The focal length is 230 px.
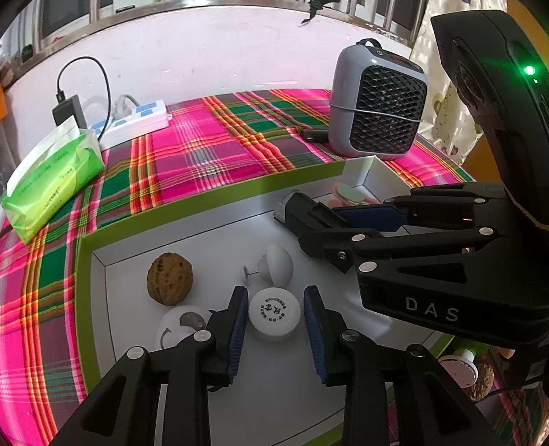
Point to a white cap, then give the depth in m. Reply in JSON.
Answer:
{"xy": [274, 313], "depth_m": 0.104}

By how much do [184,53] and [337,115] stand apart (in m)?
0.330

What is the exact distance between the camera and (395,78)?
6.61 inches

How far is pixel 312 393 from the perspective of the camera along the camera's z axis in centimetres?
9.2

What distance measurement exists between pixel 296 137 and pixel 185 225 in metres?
0.188

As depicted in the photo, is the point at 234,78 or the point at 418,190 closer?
the point at 418,190

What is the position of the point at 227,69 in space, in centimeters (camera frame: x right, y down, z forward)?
(-9.4, -31.3, 37.2)

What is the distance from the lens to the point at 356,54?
0.159 metres

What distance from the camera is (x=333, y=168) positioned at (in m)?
0.172

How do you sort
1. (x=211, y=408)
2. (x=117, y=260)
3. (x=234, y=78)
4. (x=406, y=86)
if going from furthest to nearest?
(x=234, y=78), (x=406, y=86), (x=117, y=260), (x=211, y=408)

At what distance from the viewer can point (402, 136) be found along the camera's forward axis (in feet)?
0.711

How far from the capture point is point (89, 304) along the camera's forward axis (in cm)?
8.9

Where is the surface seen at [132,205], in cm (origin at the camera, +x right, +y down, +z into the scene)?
(-12.3, -1.6, 16.7)

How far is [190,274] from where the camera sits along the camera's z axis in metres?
0.116

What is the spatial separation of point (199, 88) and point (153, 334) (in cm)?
44.1

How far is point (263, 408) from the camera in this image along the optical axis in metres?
0.085

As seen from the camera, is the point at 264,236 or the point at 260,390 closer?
the point at 260,390
